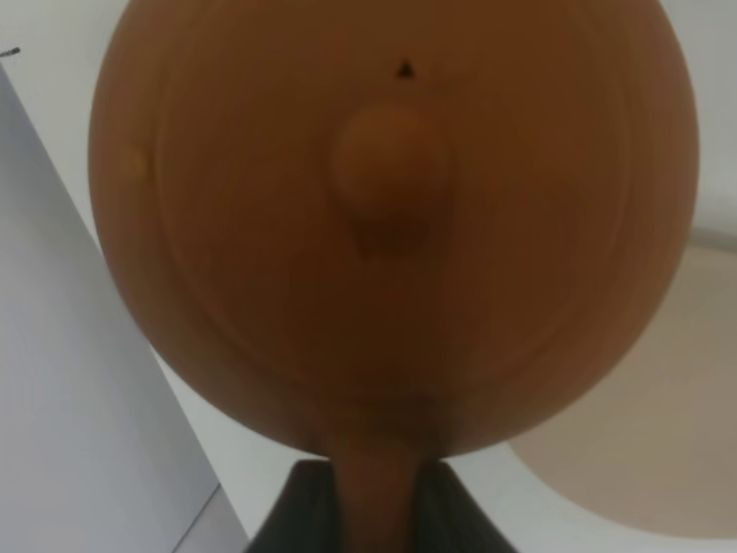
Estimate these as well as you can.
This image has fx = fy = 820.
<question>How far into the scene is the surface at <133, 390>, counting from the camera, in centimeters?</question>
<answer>30.4 cm</answer>
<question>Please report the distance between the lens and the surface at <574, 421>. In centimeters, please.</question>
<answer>26.0 cm</answer>
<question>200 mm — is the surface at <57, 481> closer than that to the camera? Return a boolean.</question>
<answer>False</answer>
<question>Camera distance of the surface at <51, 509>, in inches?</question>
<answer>10.8 in</answer>
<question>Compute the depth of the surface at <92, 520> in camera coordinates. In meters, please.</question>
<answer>0.287 m</answer>
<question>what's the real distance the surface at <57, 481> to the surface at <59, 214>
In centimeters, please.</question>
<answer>9.1 cm</answer>
